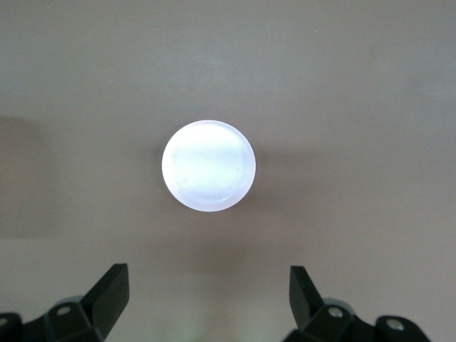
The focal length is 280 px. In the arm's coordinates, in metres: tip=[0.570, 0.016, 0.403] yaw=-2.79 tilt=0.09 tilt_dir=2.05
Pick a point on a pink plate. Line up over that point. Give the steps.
Pink plate: pixel (208, 166)
Where the gripper would land: (220, 162)
Error right in the image ≈ -0.024 m
Error up in the image ≈ -0.007 m
Image right, in the arm's axes = (cos(yaw), sin(yaw)) = (cos(-2.79), sin(-2.79)) = (-0.939, -0.344)
Image up, in the arm's axes = (-sin(yaw), cos(yaw)) = (0.344, -0.939)
Move = error right × image right + error up × image up = -0.024 × (-0.939, -0.344) + (-0.007) × (0.344, -0.939) = (0.020, 0.015) m
Target = tip + move = (0.570, 0.016) + (0.020, 0.015) = (0.590, 0.031) m
Length of the move = √(0.020² + 0.015²) = 0.025 m
Already lined up (within 0.02 m)? 0.025 ≥ 0.02, so no
